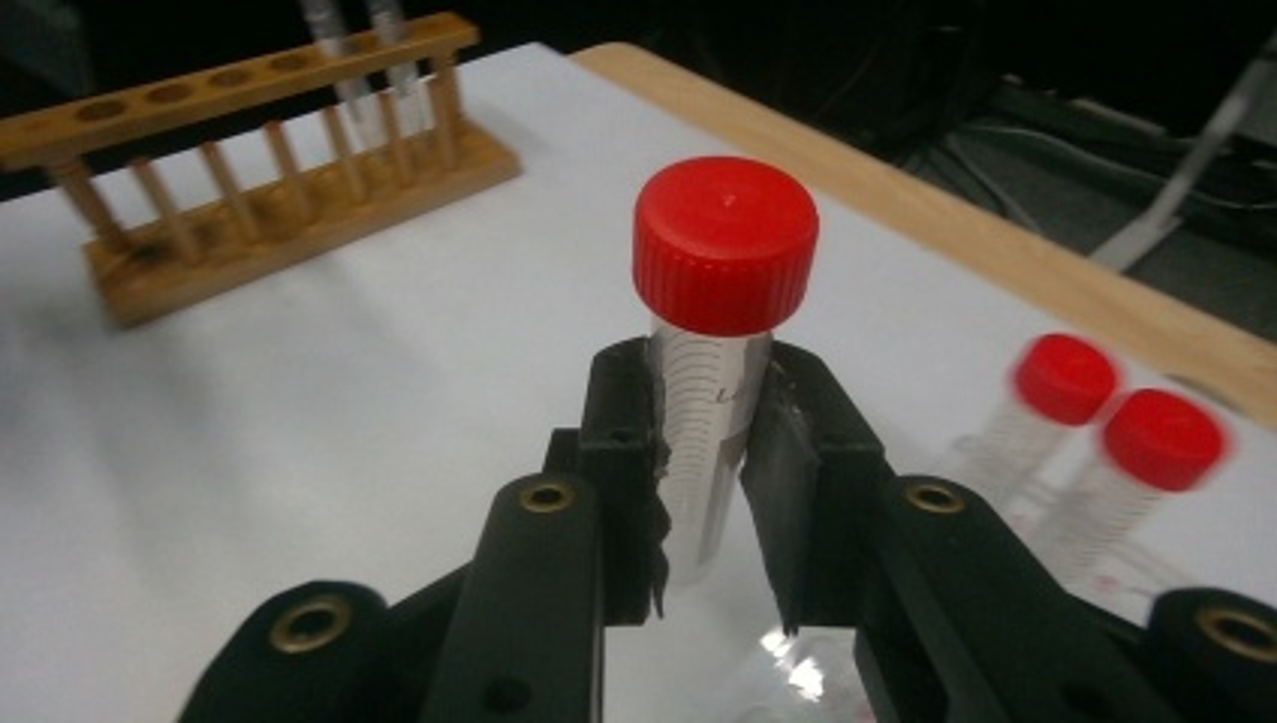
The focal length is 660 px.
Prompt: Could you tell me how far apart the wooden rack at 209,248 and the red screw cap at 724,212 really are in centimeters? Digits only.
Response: 38

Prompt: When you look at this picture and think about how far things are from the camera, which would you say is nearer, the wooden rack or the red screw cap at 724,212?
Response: red screw cap

